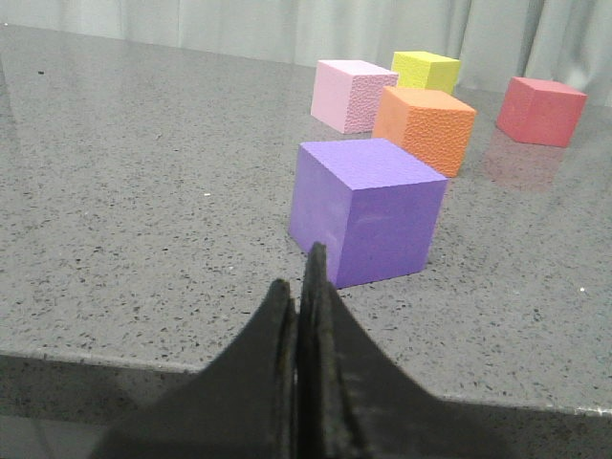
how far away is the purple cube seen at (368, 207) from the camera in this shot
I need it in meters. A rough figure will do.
0.23 m

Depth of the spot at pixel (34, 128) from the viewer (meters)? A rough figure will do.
0.38 m

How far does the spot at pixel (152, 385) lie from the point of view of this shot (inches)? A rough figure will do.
8 in

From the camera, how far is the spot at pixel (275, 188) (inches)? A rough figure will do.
13 in

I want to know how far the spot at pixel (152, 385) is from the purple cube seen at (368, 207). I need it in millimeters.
123 mm

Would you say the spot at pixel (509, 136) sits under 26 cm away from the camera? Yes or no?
no

